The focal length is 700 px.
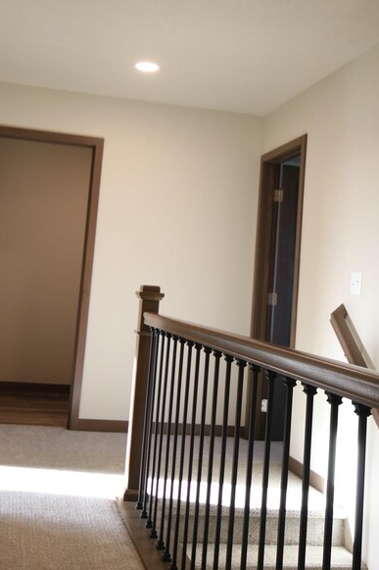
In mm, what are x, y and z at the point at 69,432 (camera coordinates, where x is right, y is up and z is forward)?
(-826, -997, 4941)

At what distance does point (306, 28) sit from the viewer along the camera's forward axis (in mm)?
3473

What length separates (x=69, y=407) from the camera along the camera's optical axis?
549 centimetres

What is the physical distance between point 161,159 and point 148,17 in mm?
1746

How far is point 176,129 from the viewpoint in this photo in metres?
5.19

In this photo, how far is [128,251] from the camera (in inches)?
201

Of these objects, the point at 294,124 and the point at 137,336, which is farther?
the point at 294,124

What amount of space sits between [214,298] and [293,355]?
3718 mm

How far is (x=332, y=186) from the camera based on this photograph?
13.4 feet

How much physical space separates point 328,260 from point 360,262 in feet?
1.32

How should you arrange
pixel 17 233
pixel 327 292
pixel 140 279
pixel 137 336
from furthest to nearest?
1. pixel 17 233
2. pixel 140 279
3. pixel 327 292
4. pixel 137 336

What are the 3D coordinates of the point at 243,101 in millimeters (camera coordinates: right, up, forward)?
(386, 1308, 4941)

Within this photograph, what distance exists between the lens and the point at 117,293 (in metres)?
5.09

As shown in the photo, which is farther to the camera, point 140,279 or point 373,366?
point 140,279

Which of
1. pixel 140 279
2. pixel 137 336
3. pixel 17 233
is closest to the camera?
pixel 137 336

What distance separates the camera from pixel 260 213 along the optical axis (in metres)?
5.29

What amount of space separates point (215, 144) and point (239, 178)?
1.01 ft

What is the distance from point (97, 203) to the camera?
5.05 metres

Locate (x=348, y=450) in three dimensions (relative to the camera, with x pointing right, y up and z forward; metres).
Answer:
(0.80, -0.83, 3.67)

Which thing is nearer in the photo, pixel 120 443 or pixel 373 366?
pixel 373 366

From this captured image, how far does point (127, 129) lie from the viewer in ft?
16.8

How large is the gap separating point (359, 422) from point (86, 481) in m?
2.64

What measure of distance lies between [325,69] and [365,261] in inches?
48.9
